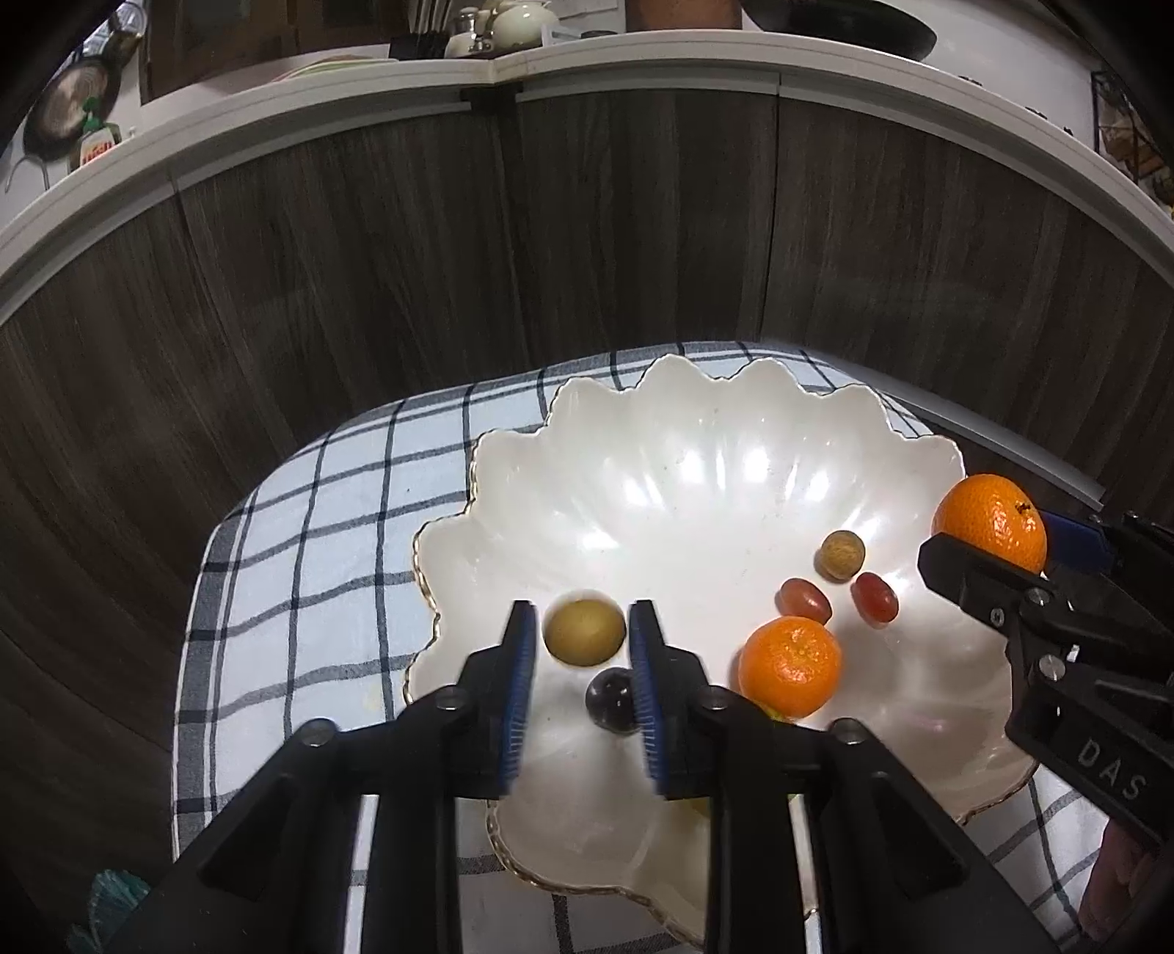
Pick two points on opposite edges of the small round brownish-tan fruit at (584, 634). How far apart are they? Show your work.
Actual span ≈ 1.8 cm
Opposite edges: (584, 598), (584, 666)
Span in pixels = 666 - 598 = 68 px
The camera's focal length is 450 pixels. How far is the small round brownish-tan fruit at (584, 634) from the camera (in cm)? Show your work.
Distance = focal length × actual span / span in pixels = 450 × 1.8 / 68 = 11.9 cm
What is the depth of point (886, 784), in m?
0.050
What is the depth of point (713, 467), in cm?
26.0
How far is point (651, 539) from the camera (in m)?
0.246
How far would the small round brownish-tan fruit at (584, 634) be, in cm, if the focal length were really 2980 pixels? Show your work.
Distance = focal length × actual span / span in pixels = 2980 × 1.8 / 68 = 78.9 cm
